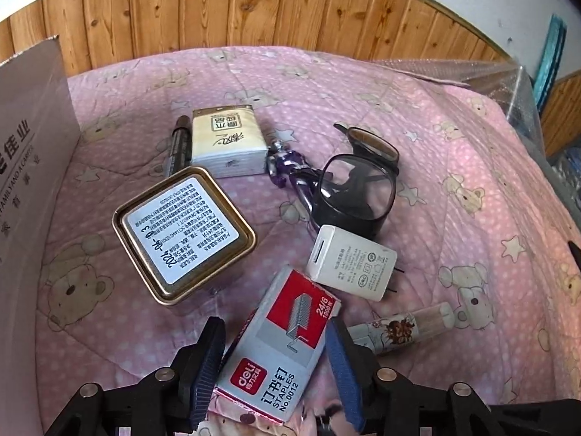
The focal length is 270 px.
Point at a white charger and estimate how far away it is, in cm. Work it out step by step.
Location: (352, 267)
Edges: (341, 290), (361, 236)
Size in pixels = sqrt((361 - 341)**2 + (290 - 236)**2) = 58 px
Actual size ~ 3.1 cm
Depth = focal length * actual size / size in pixels = 270 * 3.1 / 58 = 14.4 cm
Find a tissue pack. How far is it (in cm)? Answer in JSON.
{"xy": [227, 142], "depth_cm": 17.5}
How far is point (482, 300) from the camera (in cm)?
15.8
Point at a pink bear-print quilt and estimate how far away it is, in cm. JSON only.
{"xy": [470, 151], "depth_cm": 24.9}
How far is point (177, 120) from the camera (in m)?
0.214
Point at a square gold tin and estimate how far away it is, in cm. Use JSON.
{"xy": [184, 233], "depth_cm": 9.8}
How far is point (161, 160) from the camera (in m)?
0.194
